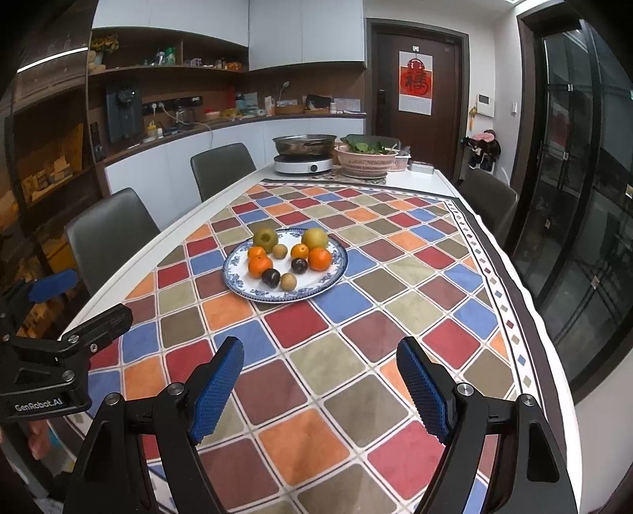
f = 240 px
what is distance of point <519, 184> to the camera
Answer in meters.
Approx. 1.329 meters
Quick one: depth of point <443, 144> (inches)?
Approx. 78.9 inches
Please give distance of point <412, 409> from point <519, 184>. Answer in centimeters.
Approx. 200.5 centimeters
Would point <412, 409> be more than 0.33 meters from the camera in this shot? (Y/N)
N
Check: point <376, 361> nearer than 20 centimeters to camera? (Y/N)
N
